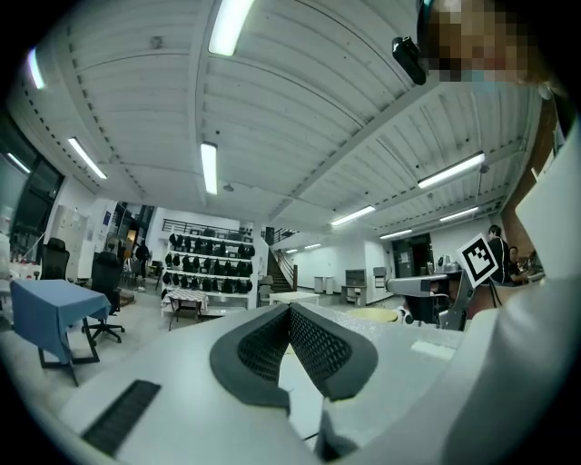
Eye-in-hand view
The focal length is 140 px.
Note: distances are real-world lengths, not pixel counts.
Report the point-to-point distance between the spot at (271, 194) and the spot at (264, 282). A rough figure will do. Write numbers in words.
Two hundred sixty-three centimetres.
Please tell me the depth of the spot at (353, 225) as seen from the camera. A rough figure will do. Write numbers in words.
Four hundred ninety-one centimetres.
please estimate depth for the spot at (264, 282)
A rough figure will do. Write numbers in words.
Four hundred eight centimetres.
